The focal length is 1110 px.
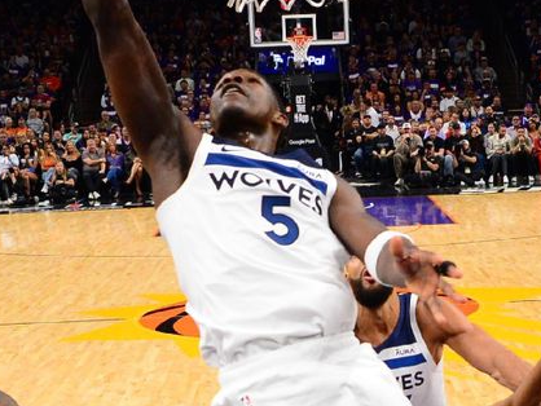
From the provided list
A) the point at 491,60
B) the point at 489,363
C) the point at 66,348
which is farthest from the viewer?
the point at 491,60

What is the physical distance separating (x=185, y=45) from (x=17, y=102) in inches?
168

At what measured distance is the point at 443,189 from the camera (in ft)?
65.4

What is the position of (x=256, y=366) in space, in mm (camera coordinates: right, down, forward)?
(-32, 387, 2625)

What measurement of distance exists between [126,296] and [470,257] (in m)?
3.98

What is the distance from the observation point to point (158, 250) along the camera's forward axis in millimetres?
14151

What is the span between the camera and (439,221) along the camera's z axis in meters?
15.7

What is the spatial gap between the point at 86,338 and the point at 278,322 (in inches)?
279

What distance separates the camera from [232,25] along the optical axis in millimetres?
27168

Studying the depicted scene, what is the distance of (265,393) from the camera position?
2599 mm

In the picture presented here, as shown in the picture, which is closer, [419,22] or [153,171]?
[153,171]

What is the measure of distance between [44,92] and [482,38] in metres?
10.5

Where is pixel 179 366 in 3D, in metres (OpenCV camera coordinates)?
(-0.68, 1.22, 8.30)

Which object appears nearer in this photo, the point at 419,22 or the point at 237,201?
the point at 237,201

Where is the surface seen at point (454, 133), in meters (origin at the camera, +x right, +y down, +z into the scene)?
(3.42, -1.28, 20.65)

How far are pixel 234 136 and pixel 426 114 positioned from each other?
65.0 feet

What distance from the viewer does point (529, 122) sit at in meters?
21.2

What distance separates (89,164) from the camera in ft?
66.0

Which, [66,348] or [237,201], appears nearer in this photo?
[237,201]

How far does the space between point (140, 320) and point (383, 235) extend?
762 cm

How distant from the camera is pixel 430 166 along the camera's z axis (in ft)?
65.9

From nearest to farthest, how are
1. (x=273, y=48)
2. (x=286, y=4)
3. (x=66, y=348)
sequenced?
(x=66, y=348), (x=286, y=4), (x=273, y=48)

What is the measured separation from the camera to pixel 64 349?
357 inches
